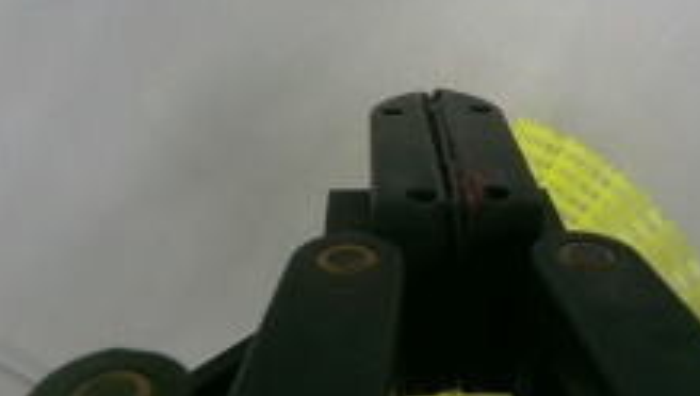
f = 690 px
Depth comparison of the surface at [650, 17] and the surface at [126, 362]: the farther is the surface at [650, 17].
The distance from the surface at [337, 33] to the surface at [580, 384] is ten centimetres.
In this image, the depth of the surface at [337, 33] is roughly fifteen centimetres.
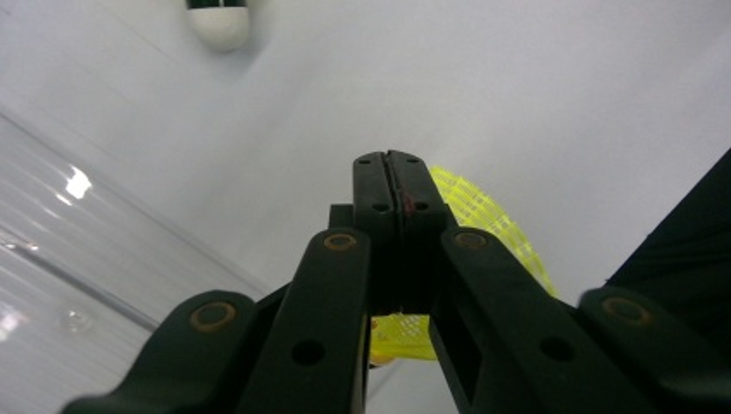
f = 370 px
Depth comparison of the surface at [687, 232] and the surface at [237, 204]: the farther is the surface at [687, 232].
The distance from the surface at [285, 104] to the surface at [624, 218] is twenty-one centimetres.
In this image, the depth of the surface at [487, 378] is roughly six centimetres.
